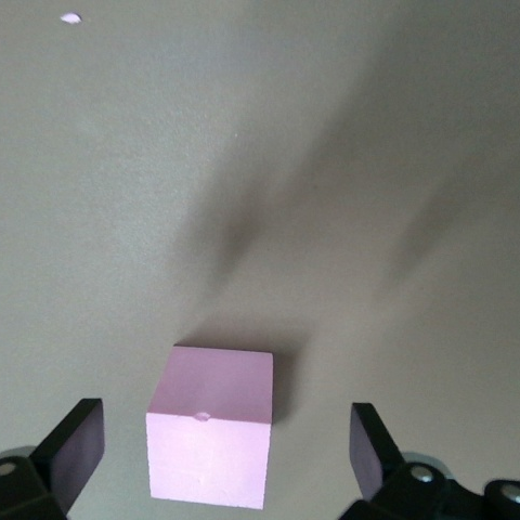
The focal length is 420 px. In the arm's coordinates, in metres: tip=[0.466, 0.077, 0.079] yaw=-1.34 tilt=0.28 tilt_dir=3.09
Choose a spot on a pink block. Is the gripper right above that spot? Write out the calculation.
Pink block: pixel (210, 408)
Spot straight below the gripper: (247, 320)
Gap right in the image ≈ -0.015 m
Gap up in the image ≈ -0.024 m
Image right, in the arm's axes = (cos(yaw), sin(yaw)) = (cos(-1.34), sin(-1.34)) = (0.229, -0.973)
Image up, in the arm's axes = (-sin(yaw), cos(yaw)) = (0.973, 0.229)
Move = gap right × image right + gap up × image up = -0.015 × (0.229, -0.973) + (-0.024) × (0.973, 0.229) = (-0.027, 0.009) m
Target = tip + move = (0.466, 0.077) + (-0.027, 0.009) = (0.439, 0.086) m
Length of the move = √((-0.027)² + 0.009²) = 0.028 m
Lined up (within 0.02 m)? 0.028 ≥ 0.02, so no
